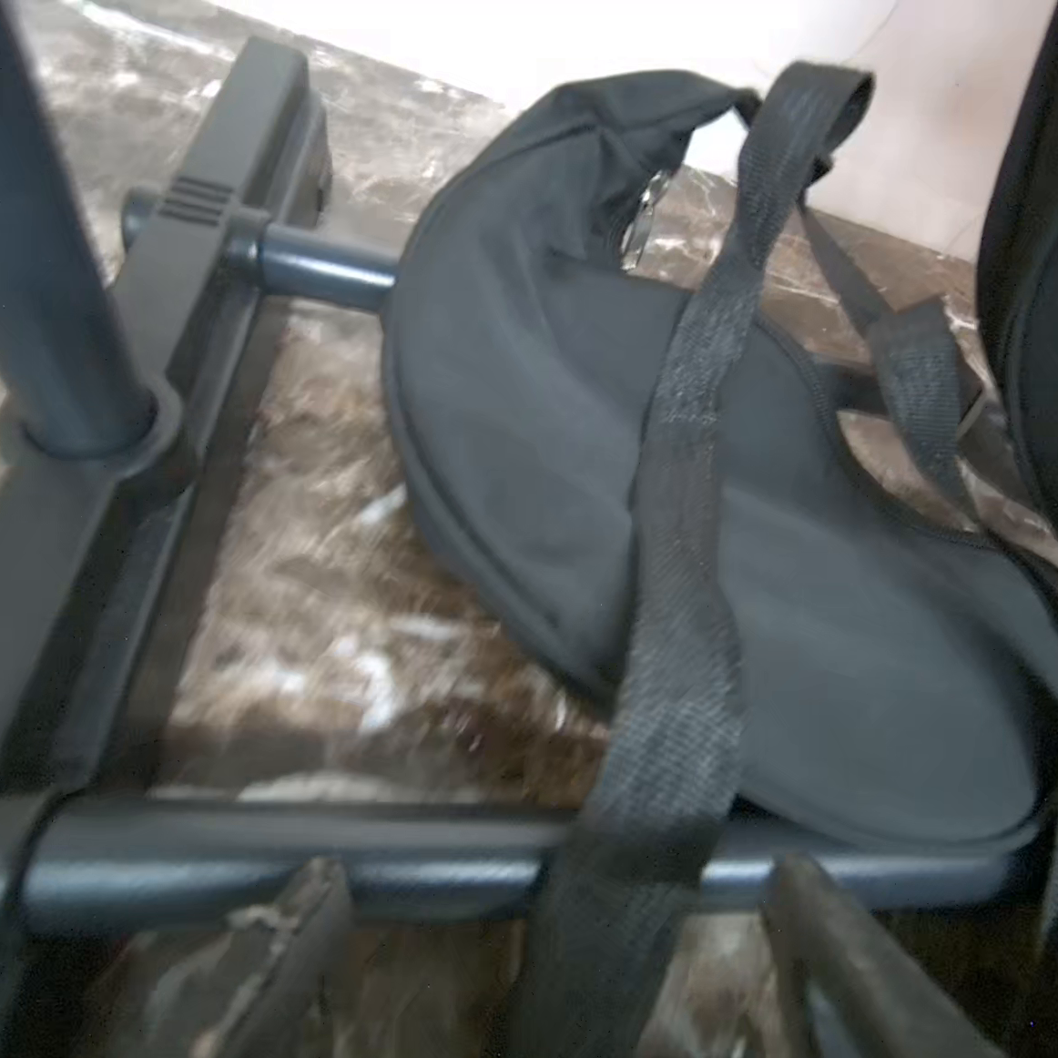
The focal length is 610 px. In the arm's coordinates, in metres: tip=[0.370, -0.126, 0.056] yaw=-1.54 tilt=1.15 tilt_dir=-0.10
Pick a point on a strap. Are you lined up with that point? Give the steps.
Strap: pixel (684, 676)
Spot straight below the gripper: (536, 907)
Gap right in the image ~ 0.021 m
Gap up in the image ~ 0.032 m
Image right, in the arm's axes = (cos(yaw), sin(yaw)) = (cos(-1.54), sin(-1.54)) = (0.031, -1.000)
Image up, in the arm's axes = (-sin(yaw), cos(yaw)) = (1.000, 0.031)
Move = gap right * image right + gap up * image up = 0.021 * (0.031, -1.000) + 0.032 * (1.000, 0.031) = (0.033, -0.020) m
New position = tip + move = (0.370, -0.126) + (0.033, -0.020) = (0.403, -0.146) m
Length of the move = sqrt(0.033**2 + (-0.020)**2) = 0.039 m
Lined up (within 0.02 m)? 0.039 >= 0.02, so no
